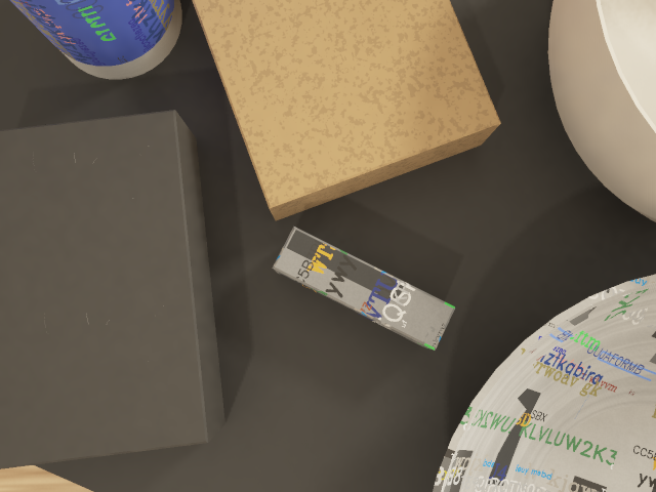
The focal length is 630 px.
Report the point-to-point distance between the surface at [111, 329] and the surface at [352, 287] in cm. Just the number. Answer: 9.0
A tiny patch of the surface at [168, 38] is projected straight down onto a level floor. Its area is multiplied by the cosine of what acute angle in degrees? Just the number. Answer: 90
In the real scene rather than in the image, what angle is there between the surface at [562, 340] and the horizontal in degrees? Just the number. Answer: 54
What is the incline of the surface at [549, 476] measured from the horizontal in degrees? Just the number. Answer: 0
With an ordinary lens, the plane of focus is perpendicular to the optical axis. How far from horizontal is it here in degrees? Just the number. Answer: 6
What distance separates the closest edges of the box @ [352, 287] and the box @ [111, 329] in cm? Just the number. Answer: 2.9
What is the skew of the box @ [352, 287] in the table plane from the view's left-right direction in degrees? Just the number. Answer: 27
